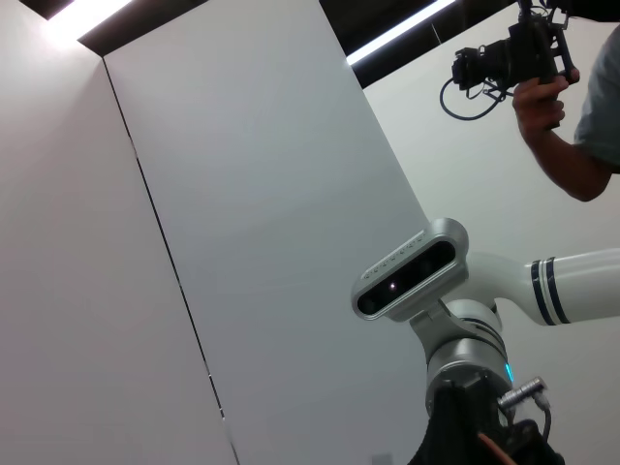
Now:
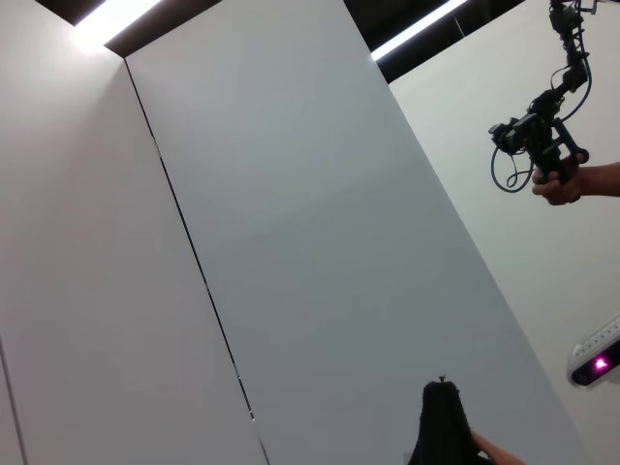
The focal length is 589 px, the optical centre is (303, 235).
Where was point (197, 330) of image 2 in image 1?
[170, 330]
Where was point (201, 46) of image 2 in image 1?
[180, 47]
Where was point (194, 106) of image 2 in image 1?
[172, 107]
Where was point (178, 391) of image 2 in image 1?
[150, 391]
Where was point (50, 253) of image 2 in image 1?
[25, 252]
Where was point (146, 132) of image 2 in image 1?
[123, 131]
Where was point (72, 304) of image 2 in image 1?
[45, 303]
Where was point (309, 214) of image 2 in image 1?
[284, 218]
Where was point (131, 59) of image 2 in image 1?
[109, 58]
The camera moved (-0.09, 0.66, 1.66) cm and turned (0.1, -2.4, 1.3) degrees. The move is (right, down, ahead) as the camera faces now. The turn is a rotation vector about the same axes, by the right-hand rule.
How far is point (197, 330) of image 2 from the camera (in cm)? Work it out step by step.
Same point in image 1: (170, 330)
Lens distortion: small
With the camera's turn undone = (170, 330) rotated by (-0.1, 2.4, -1.3) degrees = (198, 333)
Parallax in y = 333 - 330 = 3 px, too small to triangulate
Estimated depth ≈ 86.8 cm
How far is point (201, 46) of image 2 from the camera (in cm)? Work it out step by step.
Same point in image 1: (180, 47)
Lens distortion: small
With the camera's turn undone = (180, 47) rotated by (-0.1, 2.4, -1.3) degrees = (201, 52)
Parallax in y = 52 - 46 = 6 px, too small to triangulate
Estimated depth ≈ 102.1 cm
